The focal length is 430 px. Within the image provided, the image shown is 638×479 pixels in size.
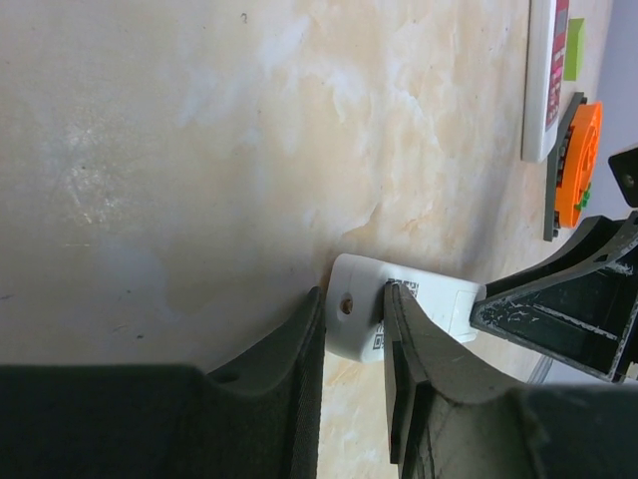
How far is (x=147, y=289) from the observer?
0.335ft

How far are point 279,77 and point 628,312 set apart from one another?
23.3 centimetres

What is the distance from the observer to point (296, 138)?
13.1 centimetres

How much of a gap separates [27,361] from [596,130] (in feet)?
1.877

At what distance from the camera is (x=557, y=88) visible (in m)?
0.319

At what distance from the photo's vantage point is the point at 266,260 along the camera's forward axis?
0.429ft

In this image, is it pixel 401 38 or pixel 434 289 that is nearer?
pixel 401 38

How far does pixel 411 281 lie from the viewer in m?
0.164

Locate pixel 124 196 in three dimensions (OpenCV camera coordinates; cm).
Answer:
(-4.0, -0.9, 9.4)

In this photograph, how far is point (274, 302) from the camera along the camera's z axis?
137 millimetres

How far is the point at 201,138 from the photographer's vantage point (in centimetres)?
10.5

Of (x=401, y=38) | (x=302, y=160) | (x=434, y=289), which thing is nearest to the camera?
(x=302, y=160)

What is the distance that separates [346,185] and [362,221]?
0.019 meters

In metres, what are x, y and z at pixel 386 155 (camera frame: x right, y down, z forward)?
(0.027, -0.034, 0.172)

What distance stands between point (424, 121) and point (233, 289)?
4.75 inches

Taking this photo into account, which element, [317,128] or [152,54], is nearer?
[152,54]

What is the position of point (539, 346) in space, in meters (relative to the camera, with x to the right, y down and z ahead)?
(0.131, 0.064, 0.243)

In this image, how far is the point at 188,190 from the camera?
0.106 m

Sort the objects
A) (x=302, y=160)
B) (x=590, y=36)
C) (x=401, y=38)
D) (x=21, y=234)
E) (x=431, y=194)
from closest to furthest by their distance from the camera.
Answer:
(x=21, y=234)
(x=302, y=160)
(x=401, y=38)
(x=431, y=194)
(x=590, y=36)

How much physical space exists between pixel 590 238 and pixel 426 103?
0.540 feet

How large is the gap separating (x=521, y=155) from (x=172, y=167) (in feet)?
1.029

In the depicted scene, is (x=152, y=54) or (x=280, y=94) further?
(x=280, y=94)

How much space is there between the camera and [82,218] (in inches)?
3.48
